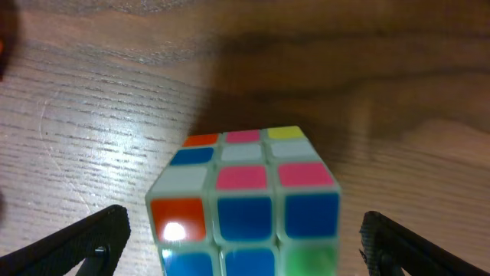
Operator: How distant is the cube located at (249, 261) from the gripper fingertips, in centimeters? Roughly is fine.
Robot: 2
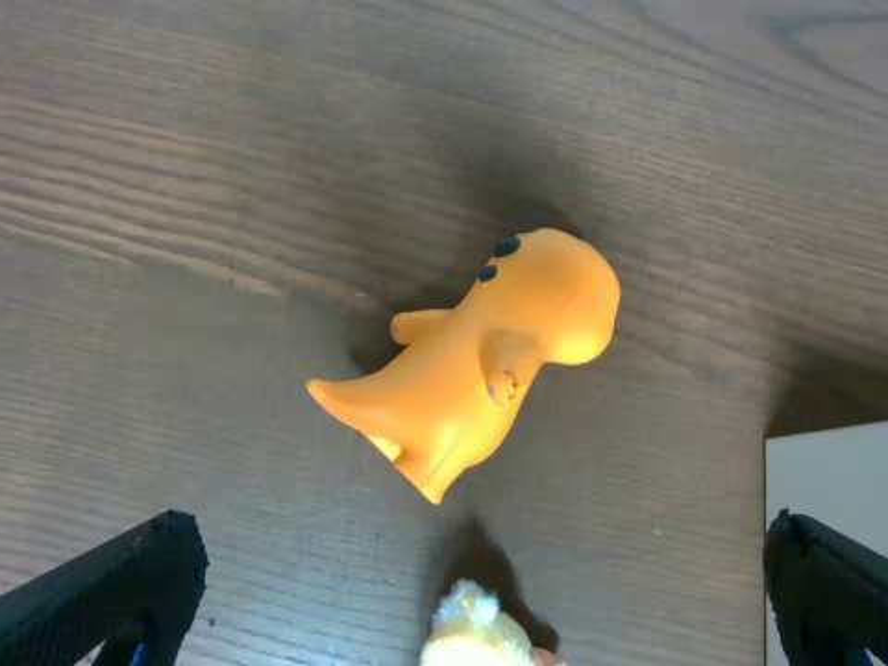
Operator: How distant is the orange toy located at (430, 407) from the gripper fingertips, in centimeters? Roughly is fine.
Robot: 15
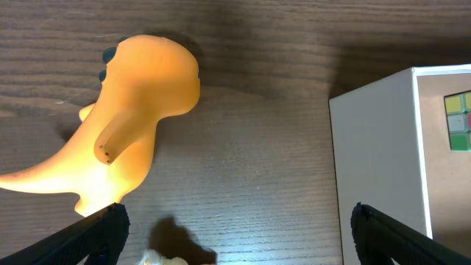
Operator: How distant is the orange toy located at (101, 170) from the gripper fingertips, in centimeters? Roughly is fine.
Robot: 11
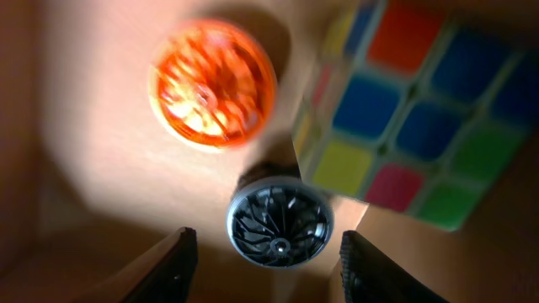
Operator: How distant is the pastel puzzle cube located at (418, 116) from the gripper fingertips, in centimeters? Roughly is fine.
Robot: 6
